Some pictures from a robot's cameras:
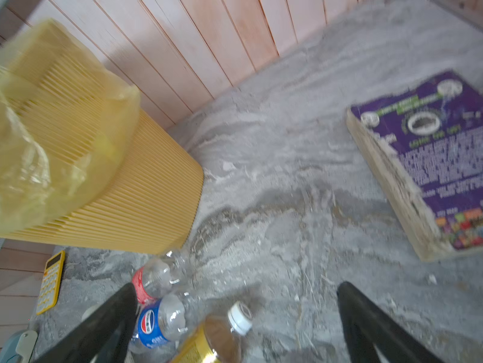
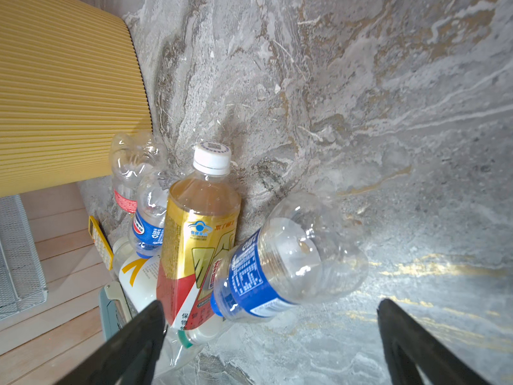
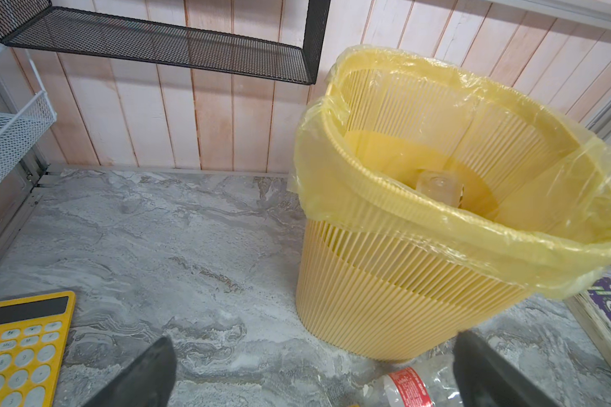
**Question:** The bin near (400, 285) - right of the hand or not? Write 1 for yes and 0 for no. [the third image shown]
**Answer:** 1

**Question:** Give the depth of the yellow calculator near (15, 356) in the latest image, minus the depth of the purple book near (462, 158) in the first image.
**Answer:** 10.0 centimetres

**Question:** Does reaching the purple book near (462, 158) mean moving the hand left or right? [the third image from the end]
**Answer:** Right

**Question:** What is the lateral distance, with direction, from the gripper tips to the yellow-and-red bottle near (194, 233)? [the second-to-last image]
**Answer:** 6.0 centimetres to the left

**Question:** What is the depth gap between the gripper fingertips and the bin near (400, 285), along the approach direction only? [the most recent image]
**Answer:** 12.0 centimetres

